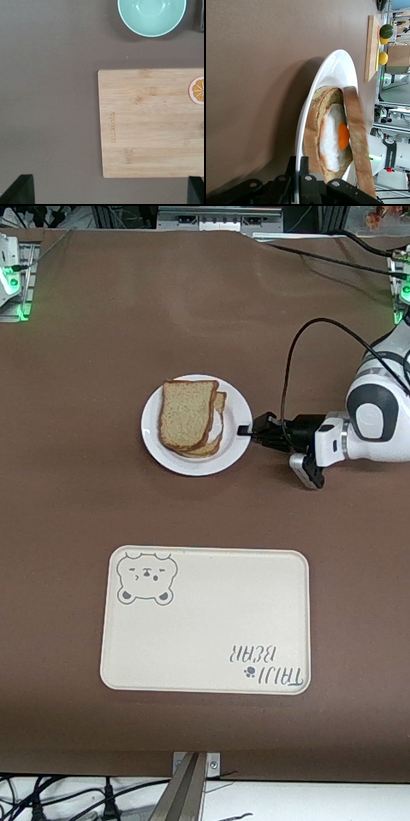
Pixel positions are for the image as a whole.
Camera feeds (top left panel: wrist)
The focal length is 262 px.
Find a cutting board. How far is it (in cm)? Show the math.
Pixel: (169, 120)
Edge pixels: (180, 68), (182, 177)
Size in the image = √((182 − 180)² + (177 − 68)²) = 109 px
Real size ≈ 23.9 cm
Depth = focal length × real size / size in the image = 262 × 23.9 / 109 = 57.4 cm
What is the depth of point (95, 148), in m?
0.57
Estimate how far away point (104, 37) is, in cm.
52.3
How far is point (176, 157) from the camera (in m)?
0.56
